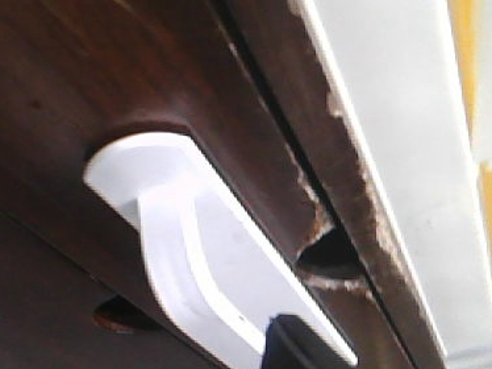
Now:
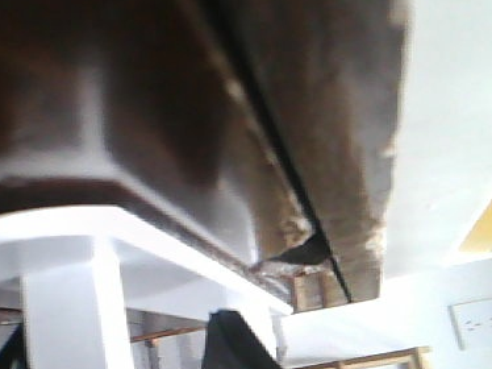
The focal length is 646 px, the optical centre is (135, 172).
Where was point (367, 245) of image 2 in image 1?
[380, 242]
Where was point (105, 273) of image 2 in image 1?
[191, 181]
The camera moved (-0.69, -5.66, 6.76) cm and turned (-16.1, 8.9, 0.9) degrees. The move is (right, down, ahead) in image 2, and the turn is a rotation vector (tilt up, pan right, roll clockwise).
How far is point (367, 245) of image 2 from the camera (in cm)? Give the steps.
Match in image 1: (380, 242)
Lens distortion: small
Without the rotation = (380, 242) rotated by (16.1, -8.9, -0.9) degrees = (272, 57)
Disparity in y = 57 − 245 = -188 px
Pixels from centre = 57 − 172 = -115 px
Depth = (focal length × move down − pixels from centre × move ahead) / disparity = (646 × (-5.66) − (-115) × 6.76) / (-188) = (-3656.36 − (-777.4)) / (-188) = -2878.96 / (-188) = 15.3 cm
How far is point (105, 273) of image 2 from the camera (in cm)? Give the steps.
Match in image 1: (191, 181)
Lens distortion: small
Without the rotation = (191, 181) rotated by (16.1, -8.9, -0.9) degrees = (89, -5)
Disparity in y = -5 − 273 = -278 px
Pixels from centre = -5 − 172 = -177 px
Depth = (focal length × move down − pixels from centre × move ahead) / disparity = (646 × (-5.66) − (-177) × 6.76) / (-278) = (-3656.36 − (-1196.52)) / (-278) = -2459.84 / (-278) = 8.8 cm
